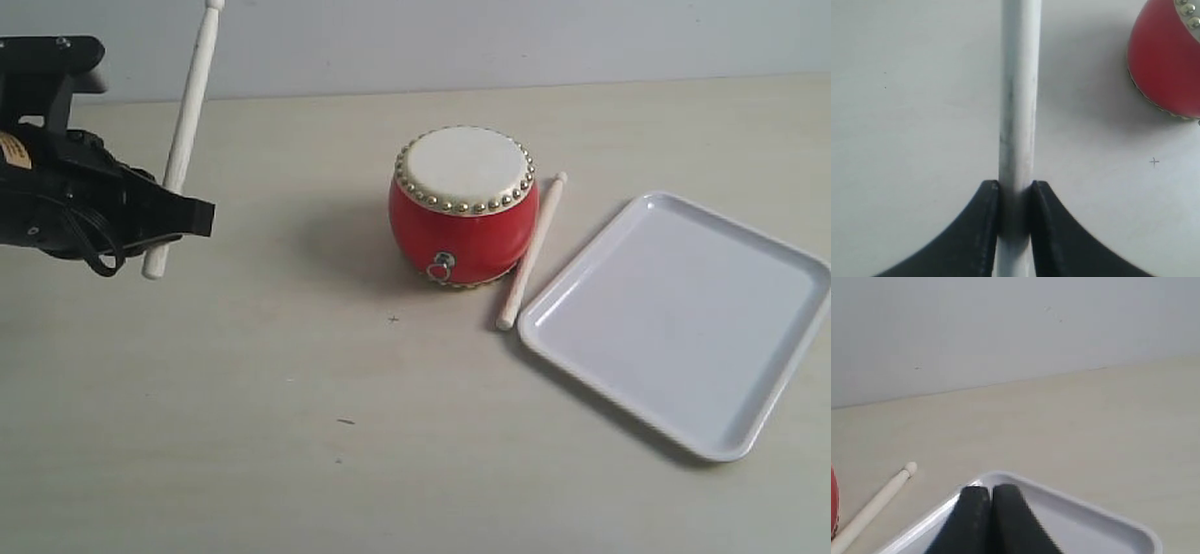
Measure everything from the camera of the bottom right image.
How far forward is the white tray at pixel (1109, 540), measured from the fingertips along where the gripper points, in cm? 23.1 centimetres or so.
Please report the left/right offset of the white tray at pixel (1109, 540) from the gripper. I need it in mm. Something like 100 millimetres to the right.
